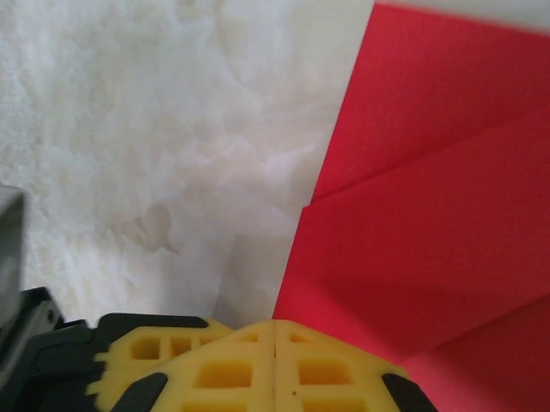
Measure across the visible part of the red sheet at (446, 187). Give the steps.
Physical size ~ 8.8 cm
Edges: (410, 372), (479, 23)
Size in the image = sqrt((479 - 410)**2 + (372 - 23)**2) = 356 px
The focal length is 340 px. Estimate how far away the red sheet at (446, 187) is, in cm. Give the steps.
Depth = focal length * physical size / size in the image = 340 * 8.8 / 356 = 8.4 cm
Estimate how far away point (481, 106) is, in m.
0.072
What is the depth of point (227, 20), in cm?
12.3
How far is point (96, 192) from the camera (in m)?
0.224
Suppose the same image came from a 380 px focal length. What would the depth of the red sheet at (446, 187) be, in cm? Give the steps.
Depth = focal length * physical size / size in the image = 380 * 8.8 / 356 = 9.4 cm
